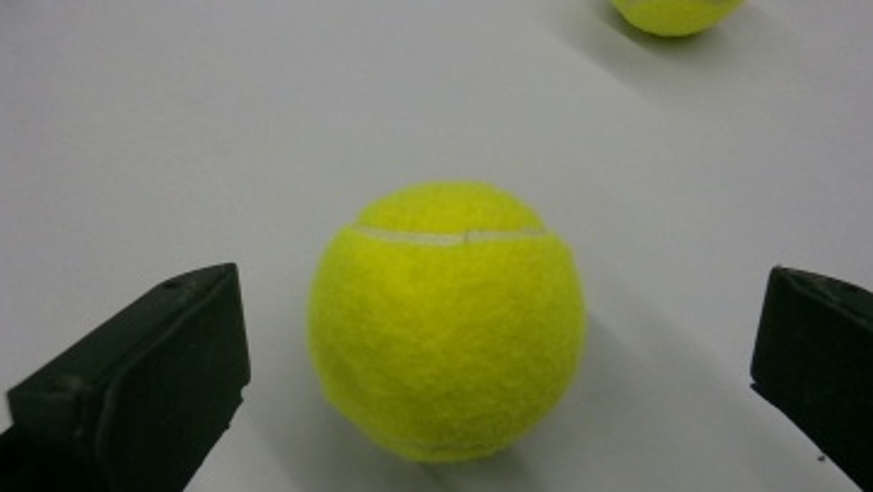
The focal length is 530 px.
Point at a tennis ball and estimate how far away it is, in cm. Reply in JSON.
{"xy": [447, 314], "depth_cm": 9.7}
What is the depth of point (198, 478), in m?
0.138
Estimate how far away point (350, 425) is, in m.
0.147
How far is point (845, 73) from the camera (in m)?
0.239
